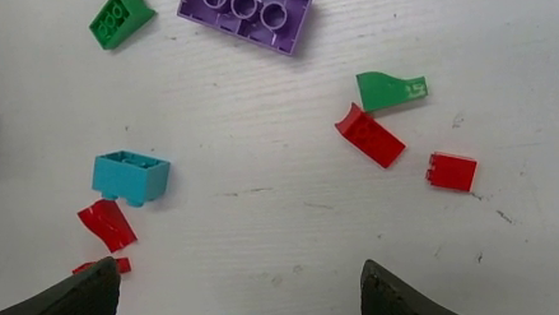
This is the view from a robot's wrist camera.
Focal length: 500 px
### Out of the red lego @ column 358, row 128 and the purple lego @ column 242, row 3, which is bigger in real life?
purple lego

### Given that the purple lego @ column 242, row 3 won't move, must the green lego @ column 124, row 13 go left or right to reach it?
right

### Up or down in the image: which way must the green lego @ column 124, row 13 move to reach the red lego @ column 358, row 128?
down

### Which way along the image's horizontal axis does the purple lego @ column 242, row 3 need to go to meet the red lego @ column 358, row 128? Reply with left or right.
right

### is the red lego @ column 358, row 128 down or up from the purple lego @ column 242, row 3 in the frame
down

